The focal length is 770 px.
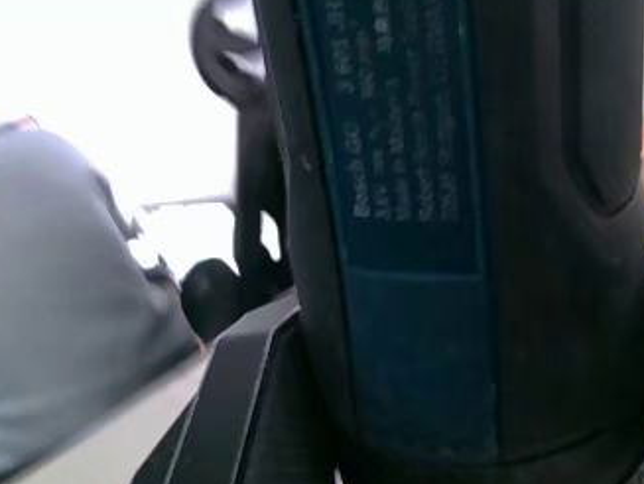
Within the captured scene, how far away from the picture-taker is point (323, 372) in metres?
0.08

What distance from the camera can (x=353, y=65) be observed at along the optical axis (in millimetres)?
63

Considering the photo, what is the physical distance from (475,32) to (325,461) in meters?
0.05

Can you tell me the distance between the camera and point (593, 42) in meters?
0.06

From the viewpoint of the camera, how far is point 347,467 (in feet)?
0.28

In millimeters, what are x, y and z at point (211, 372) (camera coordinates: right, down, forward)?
(-11, 13, 79)

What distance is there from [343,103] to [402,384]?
0.03 metres

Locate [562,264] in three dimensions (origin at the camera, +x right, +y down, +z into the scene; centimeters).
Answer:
(2.1, 0.2, 6.6)

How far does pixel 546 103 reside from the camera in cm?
6.1

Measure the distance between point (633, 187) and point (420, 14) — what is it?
26 mm

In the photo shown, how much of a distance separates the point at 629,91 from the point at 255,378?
0.04m

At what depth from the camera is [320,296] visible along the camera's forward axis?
2.96 inches

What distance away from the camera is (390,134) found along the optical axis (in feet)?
0.21

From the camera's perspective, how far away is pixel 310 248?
0.241 feet

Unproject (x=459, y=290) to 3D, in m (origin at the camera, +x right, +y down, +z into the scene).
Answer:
(0.012, 0.004, 0.067)

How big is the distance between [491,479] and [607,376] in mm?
15

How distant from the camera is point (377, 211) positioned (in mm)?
67
